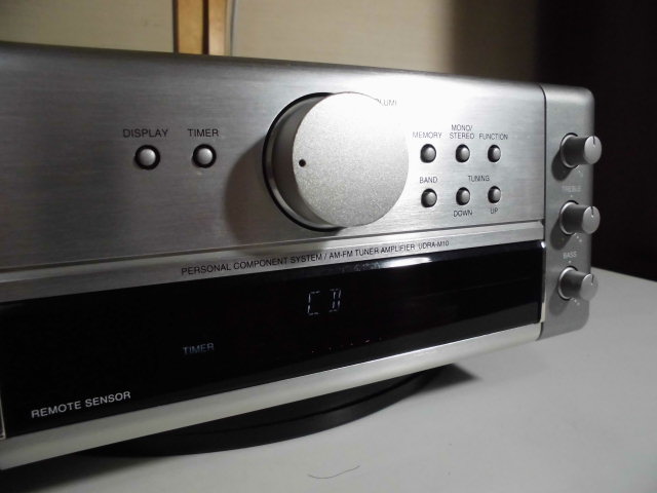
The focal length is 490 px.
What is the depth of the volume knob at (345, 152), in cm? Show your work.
Opposite edges: (264, 160), (408, 160)
Real span ≈ 3.9 cm
Apparent span = 408 - 264 = 144 px
Depth = focal length · real span / apparent span = 490 · 3.9 / 144 = 13.3 cm
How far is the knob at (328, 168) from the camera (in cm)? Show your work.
Opposite edges: (264, 160), (409, 160)
Real span ≈ 3.9 cm
Apparent span = 409 - 264 = 145 px
Depth = focal length · real span / apparent span = 490 · 3.9 / 145 = 13.2 cm
